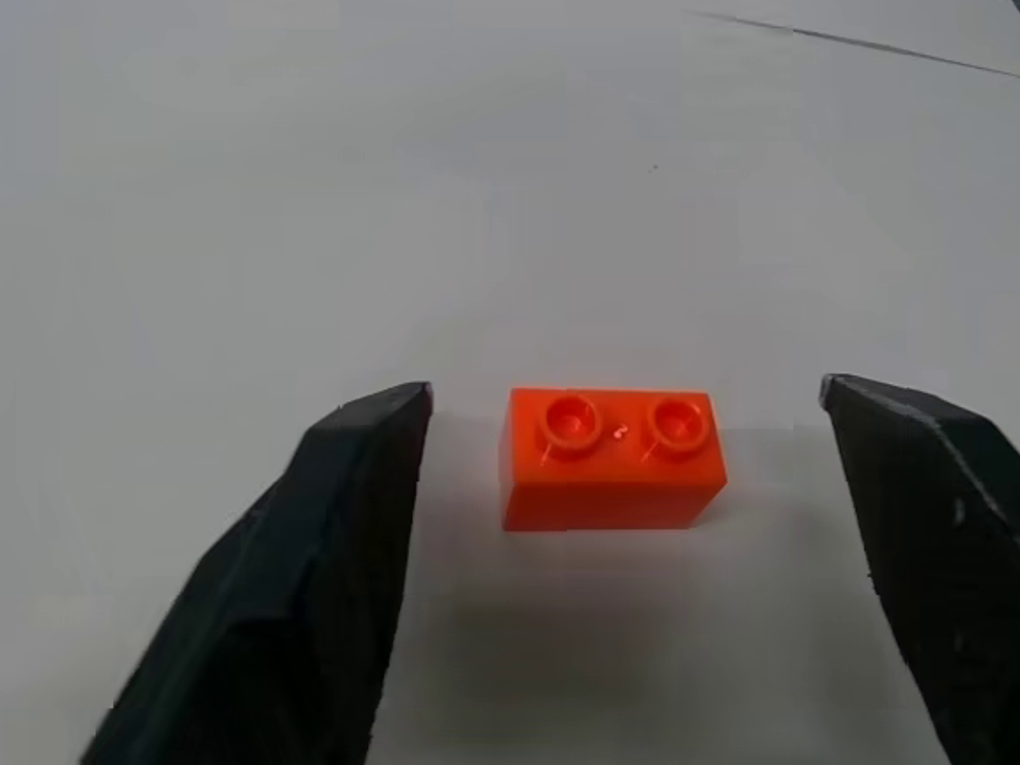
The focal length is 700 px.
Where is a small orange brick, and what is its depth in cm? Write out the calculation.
Pixel: (613, 477)
Edges: (505, 459), (723, 459)
Size in pixels = 723 - 505 = 218 px
Real size ~ 3.4 cm
Distance = focal length * real size / size in pixels = 700 * 3.4 / 218 = 10.9 cm
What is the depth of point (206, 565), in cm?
6.2
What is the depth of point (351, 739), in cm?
6.6
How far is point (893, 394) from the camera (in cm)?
8.6
